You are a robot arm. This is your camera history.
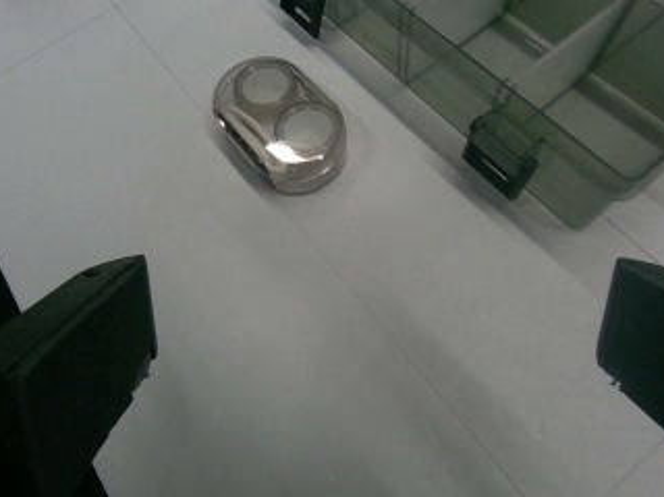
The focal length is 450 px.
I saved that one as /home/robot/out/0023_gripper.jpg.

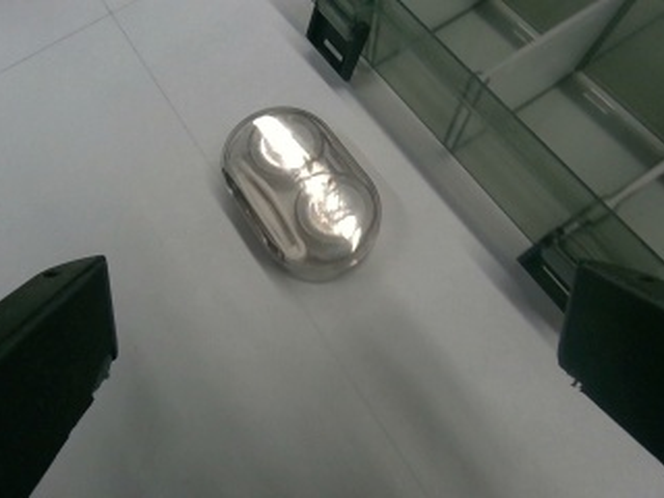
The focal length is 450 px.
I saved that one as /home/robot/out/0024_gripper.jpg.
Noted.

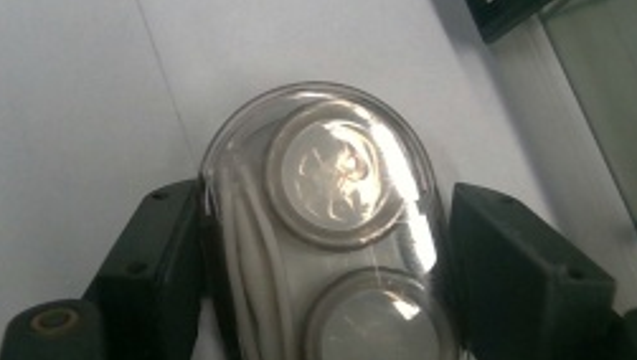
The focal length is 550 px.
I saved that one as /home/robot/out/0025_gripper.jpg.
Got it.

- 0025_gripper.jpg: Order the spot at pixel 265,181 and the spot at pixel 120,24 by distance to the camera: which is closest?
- the spot at pixel 265,181
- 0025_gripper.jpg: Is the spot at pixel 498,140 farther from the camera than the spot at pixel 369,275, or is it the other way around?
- the spot at pixel 498,140
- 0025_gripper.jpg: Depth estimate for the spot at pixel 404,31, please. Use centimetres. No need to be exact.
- roughly 12 cm
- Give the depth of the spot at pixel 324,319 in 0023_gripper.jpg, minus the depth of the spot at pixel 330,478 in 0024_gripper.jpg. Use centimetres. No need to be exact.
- 3 cm
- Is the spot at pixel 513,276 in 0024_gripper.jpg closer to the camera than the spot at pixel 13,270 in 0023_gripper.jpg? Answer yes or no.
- yes
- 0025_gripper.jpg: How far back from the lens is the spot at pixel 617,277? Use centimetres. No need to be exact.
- roughly 11 cm
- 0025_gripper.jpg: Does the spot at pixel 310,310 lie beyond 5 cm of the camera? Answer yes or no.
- yes
